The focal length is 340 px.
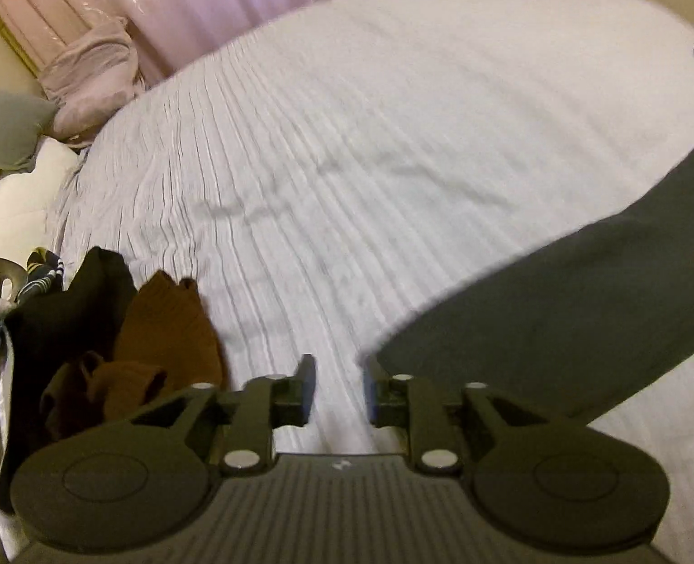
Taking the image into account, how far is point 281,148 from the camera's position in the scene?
16.50 inches

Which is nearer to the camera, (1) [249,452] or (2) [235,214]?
(1) [249,452]

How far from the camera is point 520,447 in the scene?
0.199 ft

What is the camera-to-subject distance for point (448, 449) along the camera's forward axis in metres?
0.065

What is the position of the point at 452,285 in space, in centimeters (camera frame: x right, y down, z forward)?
(8.9, 0.2, 27.5)

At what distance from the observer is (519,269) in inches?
9.77

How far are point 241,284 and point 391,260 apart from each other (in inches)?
5.52

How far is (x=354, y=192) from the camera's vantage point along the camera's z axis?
35.0 cm

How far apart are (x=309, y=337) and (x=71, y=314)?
0.706 feet

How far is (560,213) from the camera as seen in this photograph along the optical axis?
280 mm

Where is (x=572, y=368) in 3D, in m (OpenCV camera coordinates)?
(0.164, 0.061, 0.199)

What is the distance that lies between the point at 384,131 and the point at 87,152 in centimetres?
92.6

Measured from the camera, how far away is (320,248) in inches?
12.46

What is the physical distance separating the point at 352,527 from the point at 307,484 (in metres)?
0.014

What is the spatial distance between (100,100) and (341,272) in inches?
41.08

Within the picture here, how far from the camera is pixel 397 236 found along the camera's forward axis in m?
0.311

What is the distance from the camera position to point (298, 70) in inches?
21.38

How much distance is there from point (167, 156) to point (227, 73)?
294mm

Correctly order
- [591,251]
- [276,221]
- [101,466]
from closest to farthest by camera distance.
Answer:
[101,466] < [591,251] < [276,221]

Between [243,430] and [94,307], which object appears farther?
[94,307]

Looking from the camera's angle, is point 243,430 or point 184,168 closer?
point 243,430

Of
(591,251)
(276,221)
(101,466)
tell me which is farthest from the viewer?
(276,221)

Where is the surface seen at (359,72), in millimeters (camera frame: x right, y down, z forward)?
(21, -348, 483)
